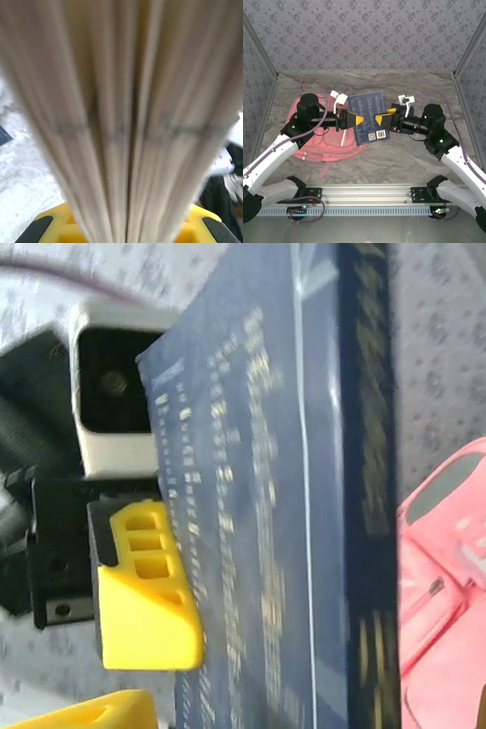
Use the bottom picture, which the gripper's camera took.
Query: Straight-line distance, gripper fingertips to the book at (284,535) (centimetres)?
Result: 3.8 centimetres.
